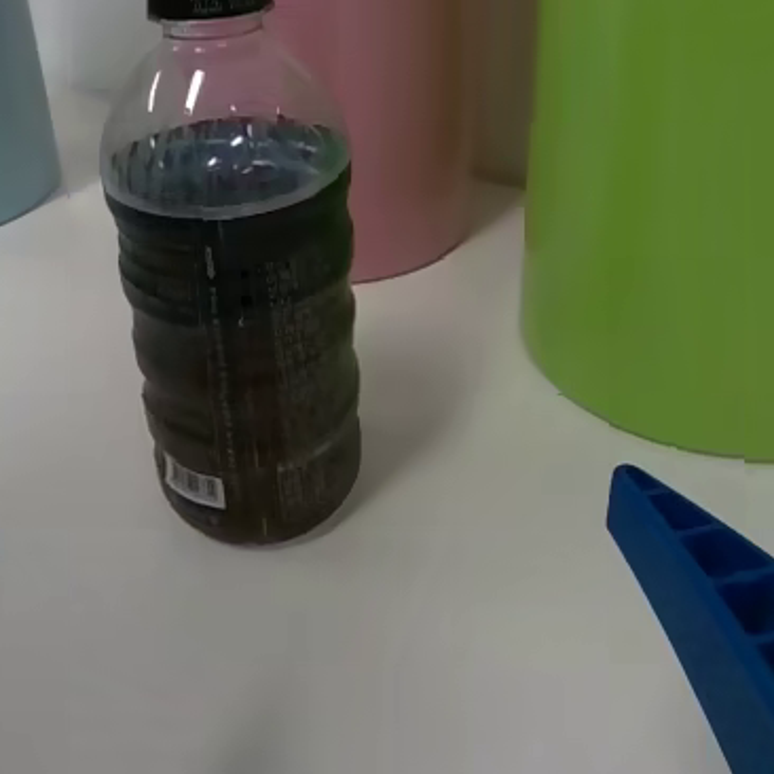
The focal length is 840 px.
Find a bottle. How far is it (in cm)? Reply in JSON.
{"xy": [225, 185], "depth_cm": 20.1}
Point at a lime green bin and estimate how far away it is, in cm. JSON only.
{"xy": [669, 223], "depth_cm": 25.4}
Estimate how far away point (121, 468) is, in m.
0.298
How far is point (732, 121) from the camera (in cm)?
22.9
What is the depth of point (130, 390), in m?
0.337
